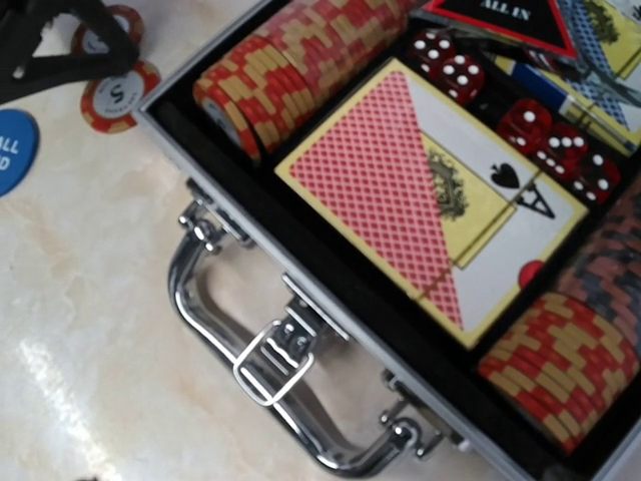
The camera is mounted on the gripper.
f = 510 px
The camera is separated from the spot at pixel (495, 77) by 0.191 meters.
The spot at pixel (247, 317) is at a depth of 0.189 meters.
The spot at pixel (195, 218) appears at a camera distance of 0.175 meters.
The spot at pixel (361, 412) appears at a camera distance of 0.174 meters.
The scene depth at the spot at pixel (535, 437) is 0.140 meters.
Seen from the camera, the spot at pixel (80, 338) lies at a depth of 0.194 meters.
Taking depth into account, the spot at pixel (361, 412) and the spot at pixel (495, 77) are 0.137 meters apart.
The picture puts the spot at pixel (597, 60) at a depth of 0.173 meters.
